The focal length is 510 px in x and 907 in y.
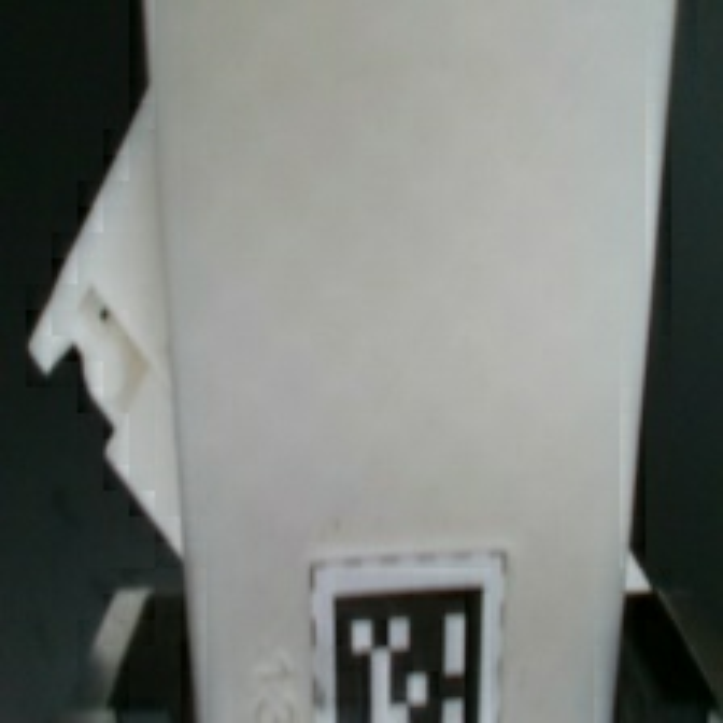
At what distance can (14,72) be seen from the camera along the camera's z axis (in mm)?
202

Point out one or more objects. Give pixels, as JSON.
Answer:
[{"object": "cabinet", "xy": [388, 324]}]

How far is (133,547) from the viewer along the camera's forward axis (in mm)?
237

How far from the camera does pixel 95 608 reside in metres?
0.242
